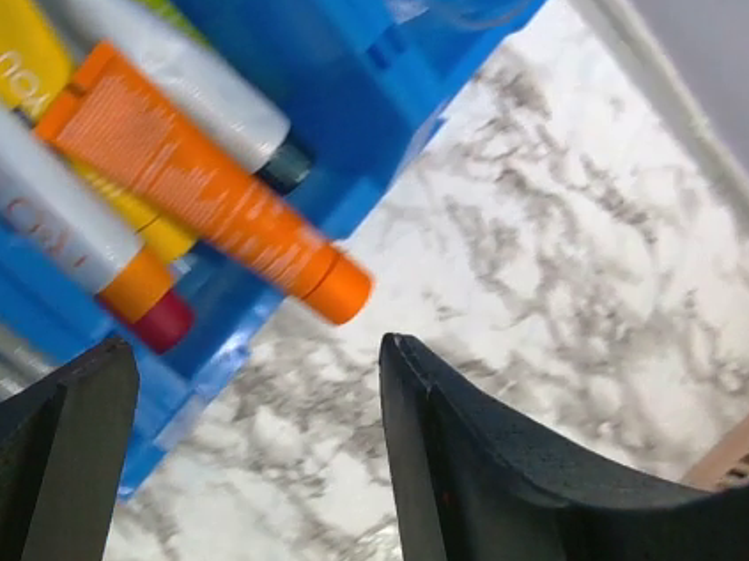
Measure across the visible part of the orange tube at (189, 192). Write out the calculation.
Real span ≈ 14.7 cm
Edges: (69, 85), (336, 323)
Span in the image = sqrt((336 - 69)^2 + (323 - 85)^2) = 358 px
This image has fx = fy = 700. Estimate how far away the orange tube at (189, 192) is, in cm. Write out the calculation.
Depth = focal length * real span / span in the image = 700 * 14.7 / 358 = 28.7 cm
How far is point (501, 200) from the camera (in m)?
0.442
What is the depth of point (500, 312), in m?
0.449
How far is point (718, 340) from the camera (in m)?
0.560
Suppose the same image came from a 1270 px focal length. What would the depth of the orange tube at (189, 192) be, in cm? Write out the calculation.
Depth = focal length * real span / span in the image = 1270 * 14.7 / 358 = 52.1 cm
